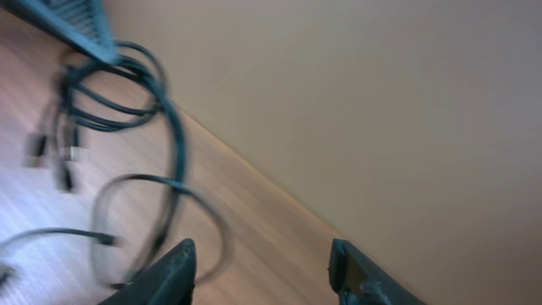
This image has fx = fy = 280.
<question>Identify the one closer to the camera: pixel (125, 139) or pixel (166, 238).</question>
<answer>pixel (166, 238)</answer>
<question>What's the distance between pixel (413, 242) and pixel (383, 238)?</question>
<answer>about 62 mm</answer>
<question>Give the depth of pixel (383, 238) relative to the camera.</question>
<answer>about 621 mm</answer>
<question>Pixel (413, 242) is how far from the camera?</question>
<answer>about 591 mm</answer>
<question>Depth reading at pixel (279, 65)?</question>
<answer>about 645 mm</answer>
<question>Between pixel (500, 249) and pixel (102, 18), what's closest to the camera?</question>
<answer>pixel (102, 18)</answer>
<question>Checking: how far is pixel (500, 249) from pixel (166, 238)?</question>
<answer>about 612 mm</answer>
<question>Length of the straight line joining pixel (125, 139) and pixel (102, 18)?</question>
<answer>about 406 mm</answer>
